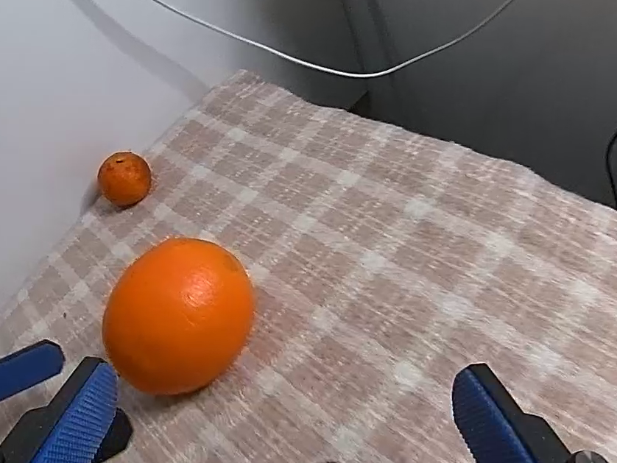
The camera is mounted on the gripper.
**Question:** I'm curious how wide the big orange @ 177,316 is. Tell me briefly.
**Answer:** Somewhere near 6.2 cm.

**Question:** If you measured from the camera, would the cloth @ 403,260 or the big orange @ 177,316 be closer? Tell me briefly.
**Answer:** The big orange, by the look of it.

